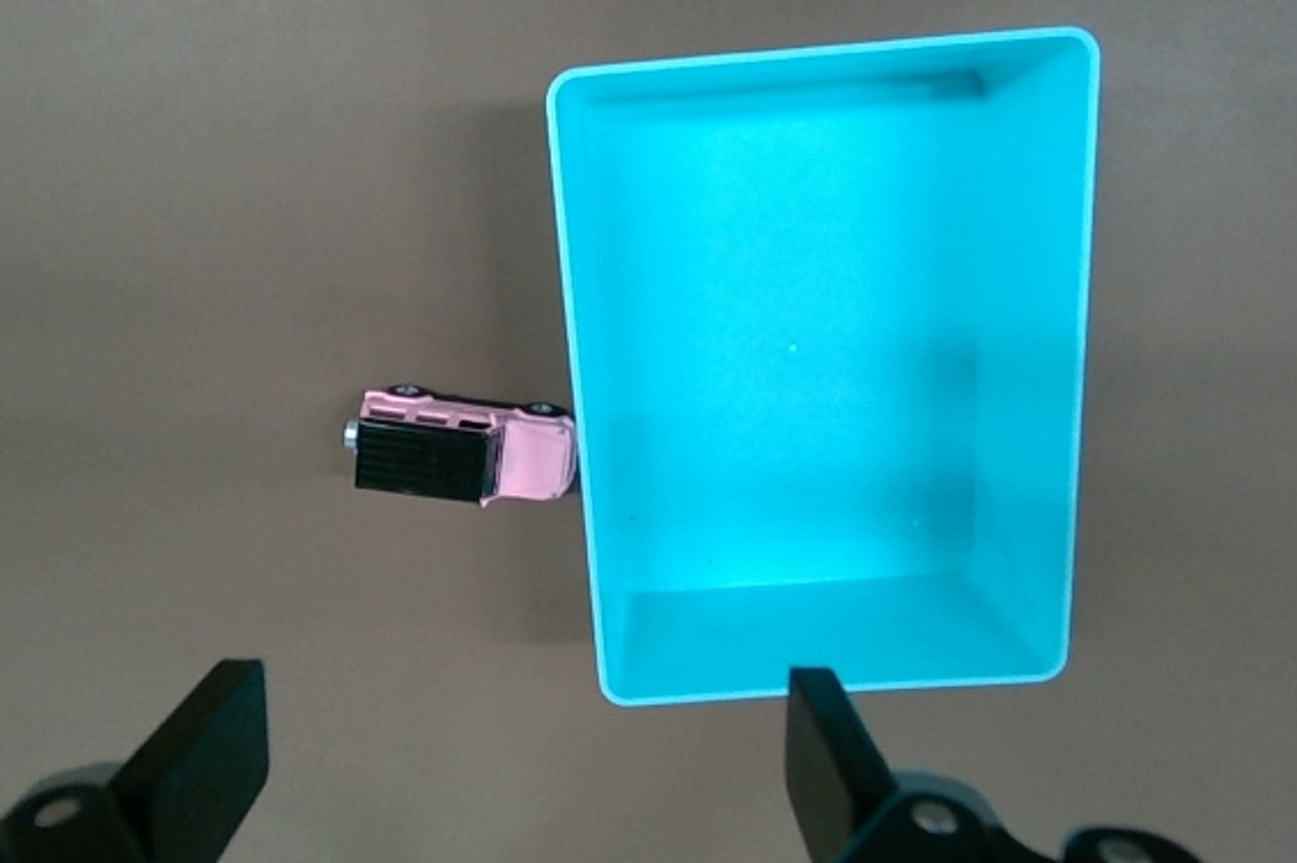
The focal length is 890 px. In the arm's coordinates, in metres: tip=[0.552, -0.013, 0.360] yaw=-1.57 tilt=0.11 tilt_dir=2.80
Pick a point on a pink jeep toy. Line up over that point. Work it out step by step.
Pink jeep toy: at (462, 453)
Spot straight below the gripper: (587, 352)
Gap right in the image ≈ -0.071 m
Gap up in the image ≈ -0.064 m
Image right, in the arm's axes = (cos(yaw), sin(yaw)) = (cos(-1.57), sin(-1.57)) = (0.001, -1.000)
Image up, in the arm's axes = (-sin(yaw), cos(yaw)) = (1.000, 0.001)
Move = gap right × image right + gap up × image up = -0.071 × (0.001, -1.000) + (-0.064) × (1.000, 0.001) = (-0.064, 0.071) m
Goal = tip + move = (0.552, -0.013) + (-0.064, 0.071) = (0.488, 0.058) m
Distance to move = √((-0.064)² + 0.071²) = 0.096 m
Lined up before moving (within 0.02 m)? 0.096 ≥ 0.02, so no
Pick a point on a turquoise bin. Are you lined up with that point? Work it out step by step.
Turquoise bin: at (584, 379)
Spot straight below the gripper: (587, 352)
Gap right in the image ≈ -0.002 m
Gap up in the image ≈ -0.012 m
Image right, in the arm's axes = (cos(yaw), sin(yaw)) = (cos(-1.57), sin(-1.57)) = (0.001, -1.000)
Image up, in the arm's axes = (-sin(yaw), cos(yaw)) = (1.000, 0.001)
Move = gap right × image right + gap up × image up = -0.002 × (0.001, -1.000) + (-0.012) × (1.000, 0.001) = (-0.012, 0.002) m
Goal = tip + move = (0.552, -0.013) + (-0.012, 0.002) = (0.540, -0.011) m
Distance to move = √((-0.012)² + 0.002²) = 0.012 m
Lined up (within 0.02 m)? 0.012 < 0.02, so yes
